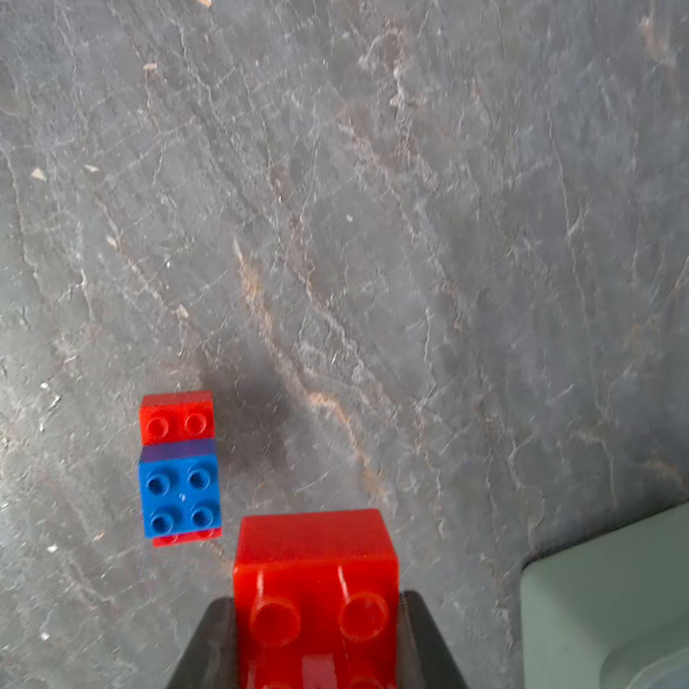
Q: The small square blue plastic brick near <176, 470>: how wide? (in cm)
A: Looks like 3.4 cm.
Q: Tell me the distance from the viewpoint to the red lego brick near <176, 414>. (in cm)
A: Around 22.1 cm.
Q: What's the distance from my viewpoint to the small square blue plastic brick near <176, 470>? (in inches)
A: It's roughly 8.3 in from the lens.
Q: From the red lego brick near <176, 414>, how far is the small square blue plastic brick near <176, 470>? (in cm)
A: It comes to 2.5 cm.
